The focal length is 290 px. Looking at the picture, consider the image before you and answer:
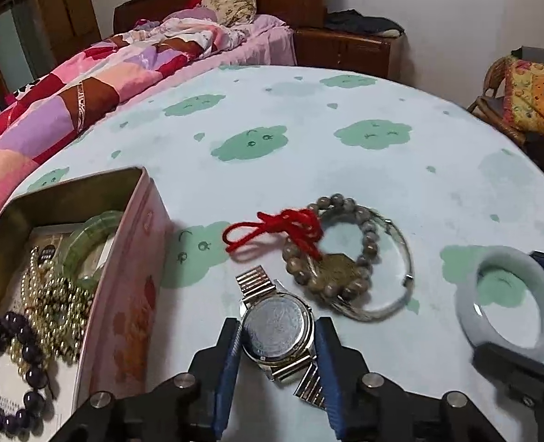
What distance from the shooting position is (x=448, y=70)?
4.346 ft

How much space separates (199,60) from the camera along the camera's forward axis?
1.05 metres

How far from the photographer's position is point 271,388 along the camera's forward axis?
108 mm

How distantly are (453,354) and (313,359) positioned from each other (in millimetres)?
71

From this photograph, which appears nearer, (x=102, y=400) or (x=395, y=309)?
(x=102, y=400)

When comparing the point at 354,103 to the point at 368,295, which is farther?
the point at 354,103

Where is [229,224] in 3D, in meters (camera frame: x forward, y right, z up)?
(0.179, -0.026, -0.002)

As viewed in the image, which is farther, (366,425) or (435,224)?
(435,224)

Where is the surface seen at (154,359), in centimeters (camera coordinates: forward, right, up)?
(12.1, -5.9, -6.7)

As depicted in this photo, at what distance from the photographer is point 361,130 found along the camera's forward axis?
9.36 inches

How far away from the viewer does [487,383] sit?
0.09 meters

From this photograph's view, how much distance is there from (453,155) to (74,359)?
0.30 m

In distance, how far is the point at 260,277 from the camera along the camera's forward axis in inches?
5.49

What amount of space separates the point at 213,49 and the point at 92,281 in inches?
49.29

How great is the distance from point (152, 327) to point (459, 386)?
157 millimetres

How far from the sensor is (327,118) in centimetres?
25.5

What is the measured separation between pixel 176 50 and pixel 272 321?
1.24 metres

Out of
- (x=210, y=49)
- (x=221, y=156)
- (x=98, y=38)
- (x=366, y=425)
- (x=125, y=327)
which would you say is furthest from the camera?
(x=98, y=38)

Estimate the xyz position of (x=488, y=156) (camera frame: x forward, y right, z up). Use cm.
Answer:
(20.0, 19.4, 6.5)

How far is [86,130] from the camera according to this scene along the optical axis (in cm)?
71.4

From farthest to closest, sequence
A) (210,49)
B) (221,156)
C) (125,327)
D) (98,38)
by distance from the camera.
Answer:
(98,38), (210,49), (221,156), (125,327)

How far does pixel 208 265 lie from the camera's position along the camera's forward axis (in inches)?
6.26

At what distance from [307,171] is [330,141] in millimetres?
44
